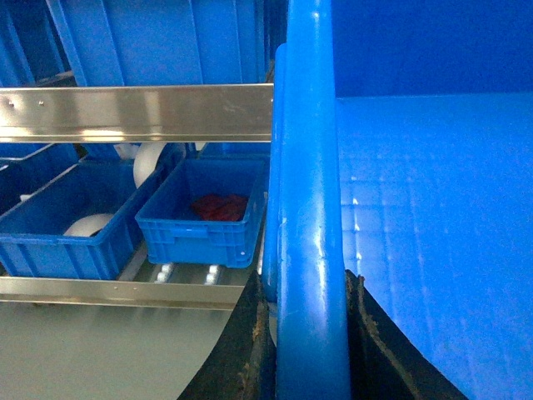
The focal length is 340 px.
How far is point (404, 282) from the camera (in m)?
0.224
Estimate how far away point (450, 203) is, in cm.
25.1
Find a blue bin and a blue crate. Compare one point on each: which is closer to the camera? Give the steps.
Blue bin: at (32, 53), depth ≈ 68.3 cm
Blue crate: at (119, 42), depth ≈ 54.1 cm
Comparison: 54.1 < 68.3
Answer: blue crate
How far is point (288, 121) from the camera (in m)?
0.099
